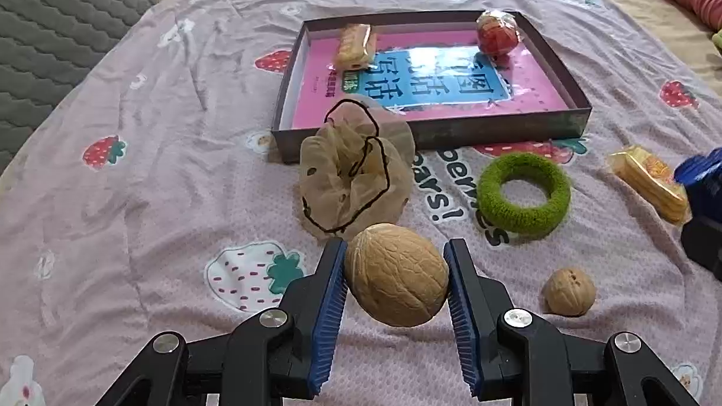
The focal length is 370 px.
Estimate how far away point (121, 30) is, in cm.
62.7
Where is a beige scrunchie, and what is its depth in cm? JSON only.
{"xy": [355, 172], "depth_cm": 27.7}
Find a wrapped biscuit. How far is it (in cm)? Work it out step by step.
Position in the image: (355, 42)
Endpoints: (338, 47), (375, 50)
Size in the image = √((375 − 338)² + (50 − 47)²) = 37 px
Actual size ≈ 4.5 cm
Distance from the camera = focal length × actual size ÷ size in the image = 370 × 4.5 ÷ 37 = 45.0 cm
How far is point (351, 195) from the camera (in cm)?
25.9
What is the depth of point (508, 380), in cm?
6.5
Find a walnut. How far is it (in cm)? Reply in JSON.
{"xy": [395, 274], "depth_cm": 9.8}
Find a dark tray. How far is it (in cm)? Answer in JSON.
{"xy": [560, 80], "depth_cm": 38.3}
